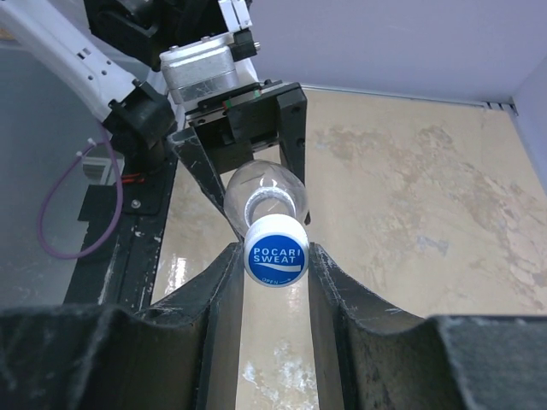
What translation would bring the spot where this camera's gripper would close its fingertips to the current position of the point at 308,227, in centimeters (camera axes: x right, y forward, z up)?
(4.7, 39.8, -1.0)

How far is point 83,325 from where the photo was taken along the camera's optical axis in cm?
3.4

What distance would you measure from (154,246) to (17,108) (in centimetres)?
37.8

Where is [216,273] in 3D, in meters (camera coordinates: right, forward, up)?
(-0.020, 0.105, -0.020)

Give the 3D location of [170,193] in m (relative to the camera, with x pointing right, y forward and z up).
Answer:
(-0.179, 0.549, 0.027)

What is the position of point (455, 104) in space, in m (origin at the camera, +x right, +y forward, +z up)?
(0.397, 0.753, 0.239)

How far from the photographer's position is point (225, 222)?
0.536 meters

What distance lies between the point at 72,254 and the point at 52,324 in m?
0.518

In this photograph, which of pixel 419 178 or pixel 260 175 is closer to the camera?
pixel 260 175

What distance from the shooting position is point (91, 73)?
0.417 metres

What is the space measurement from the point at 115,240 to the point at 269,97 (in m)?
0.362

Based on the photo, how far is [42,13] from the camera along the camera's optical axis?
0.388 metres

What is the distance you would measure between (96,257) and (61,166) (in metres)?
0.181

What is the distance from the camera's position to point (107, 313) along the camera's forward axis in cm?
3.5

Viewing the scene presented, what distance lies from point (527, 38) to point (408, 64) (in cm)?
23.2

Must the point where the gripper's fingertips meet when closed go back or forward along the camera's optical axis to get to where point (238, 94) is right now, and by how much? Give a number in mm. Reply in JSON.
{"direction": "forward", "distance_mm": 101}

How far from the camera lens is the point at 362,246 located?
54.3 centimetres

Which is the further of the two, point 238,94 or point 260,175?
point 238,94

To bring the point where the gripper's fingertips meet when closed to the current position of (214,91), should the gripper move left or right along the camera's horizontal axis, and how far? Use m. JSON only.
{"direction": "left", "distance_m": 0.038}

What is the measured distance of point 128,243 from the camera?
49.5 cm

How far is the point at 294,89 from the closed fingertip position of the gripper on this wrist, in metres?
0.150

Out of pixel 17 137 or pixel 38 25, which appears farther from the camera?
pixel 17 137

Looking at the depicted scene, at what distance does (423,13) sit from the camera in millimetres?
634

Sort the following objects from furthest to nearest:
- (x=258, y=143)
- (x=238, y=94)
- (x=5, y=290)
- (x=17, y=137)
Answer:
(x=17, y=137)
(x=5, y=290)
(x=258, y=143)
(x=238, y=94)

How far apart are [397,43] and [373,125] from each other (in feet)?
0.583

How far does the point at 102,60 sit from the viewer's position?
0.426m

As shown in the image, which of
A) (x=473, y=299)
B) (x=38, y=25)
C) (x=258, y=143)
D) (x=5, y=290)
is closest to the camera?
(x=258, y=143)
